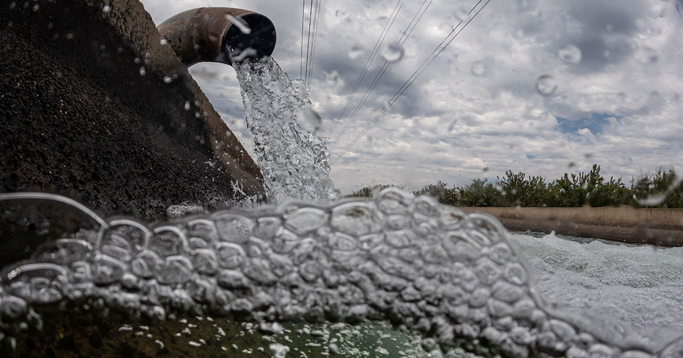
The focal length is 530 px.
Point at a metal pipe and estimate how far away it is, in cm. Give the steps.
Location: (219, 35)
Endpoints: (159, 33), (275, 36)
Size in the image = sqrt((275 - 159)**2 + (36 - 33)**2) = 116 px
Real size ~ 72.9 cm
Distance = focal length * real size / size in the image = 530 * 72.9 / 116 = 333.1 cm
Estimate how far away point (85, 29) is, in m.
2.27
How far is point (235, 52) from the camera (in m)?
3.34
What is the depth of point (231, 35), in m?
3.28
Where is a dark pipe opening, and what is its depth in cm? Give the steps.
Location: (249, 40)
Endpoints: (223, 53), (274, 26)
Size in the image = sqrt((274 - 223)**2 + (53 - 26)**2) = 58 px
Real size ~ 36.0 cm
Distance = focal length * real size / size in the image = 530 * 36.0 / 58 = 329.0 cm
